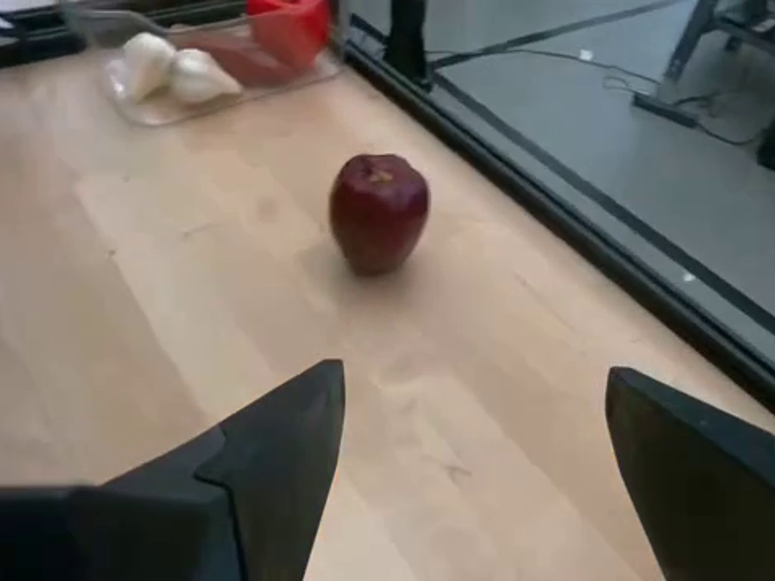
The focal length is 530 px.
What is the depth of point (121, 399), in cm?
30.7
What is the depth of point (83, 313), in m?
0.34
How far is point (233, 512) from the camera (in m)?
0.06
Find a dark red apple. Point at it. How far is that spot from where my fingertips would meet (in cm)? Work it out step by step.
Where the fingertips would meet: at (486, 381), depth: about 10.9 cm
Dark red apple: at (381, 191), depth: about 33.7 cm
Forward = object depth - fingertip depth = 33.7 - 10.9 = 22.8 cm
Right of the fingertips: about -4.5 cm
Down from the fingertips: about -8.3 cm
Distance = sqrt(forward^2 + right^2 + down^2) = sqrt(22.8^2 + (-4.5)^2 + (-8.3)^2) = 24.7 cm
